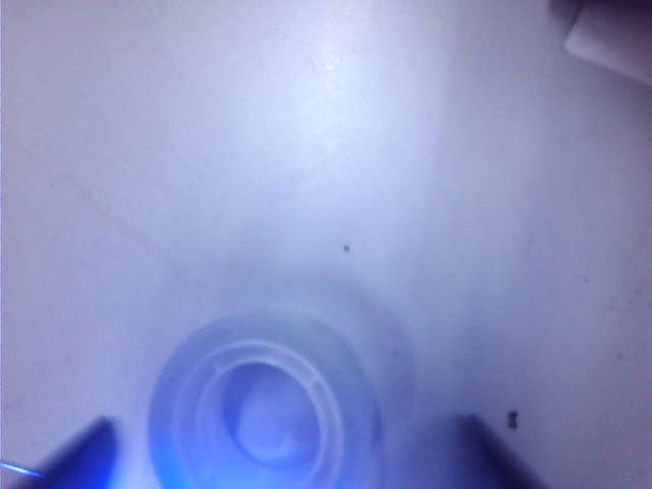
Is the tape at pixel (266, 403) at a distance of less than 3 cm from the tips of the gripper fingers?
yes
